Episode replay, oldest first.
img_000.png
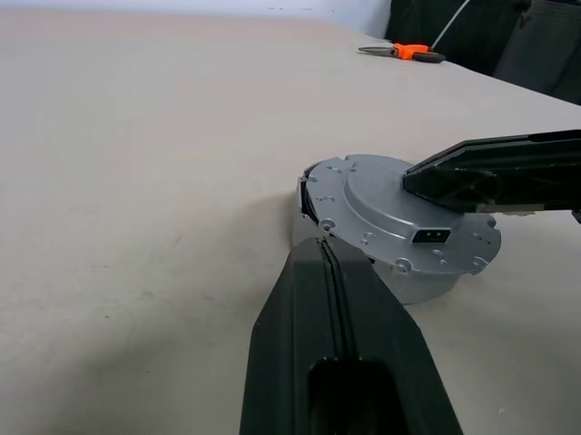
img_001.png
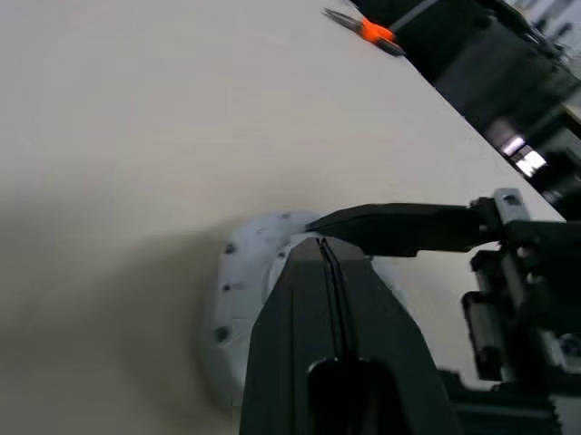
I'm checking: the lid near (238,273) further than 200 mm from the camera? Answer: no
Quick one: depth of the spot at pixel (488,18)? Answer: about 861 mm
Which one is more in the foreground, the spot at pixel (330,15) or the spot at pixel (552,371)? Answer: the spot at pixel (552,371)
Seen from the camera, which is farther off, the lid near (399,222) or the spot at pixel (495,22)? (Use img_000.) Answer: the spot at pixel (495,22)
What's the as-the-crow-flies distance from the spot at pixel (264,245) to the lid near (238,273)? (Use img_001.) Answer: about 19 mm
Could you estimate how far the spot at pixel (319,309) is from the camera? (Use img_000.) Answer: about 65 mm
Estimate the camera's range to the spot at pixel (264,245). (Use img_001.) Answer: about 155 mm
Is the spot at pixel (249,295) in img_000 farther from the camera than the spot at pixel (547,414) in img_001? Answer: yes
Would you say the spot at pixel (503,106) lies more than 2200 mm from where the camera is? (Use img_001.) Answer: no
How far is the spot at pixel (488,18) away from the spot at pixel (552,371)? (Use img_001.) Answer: about 1012 mm
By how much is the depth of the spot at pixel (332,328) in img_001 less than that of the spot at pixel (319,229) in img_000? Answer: 89 mm
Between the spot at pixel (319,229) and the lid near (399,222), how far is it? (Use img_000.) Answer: about 33 mm
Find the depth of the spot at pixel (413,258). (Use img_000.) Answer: about 142 mm
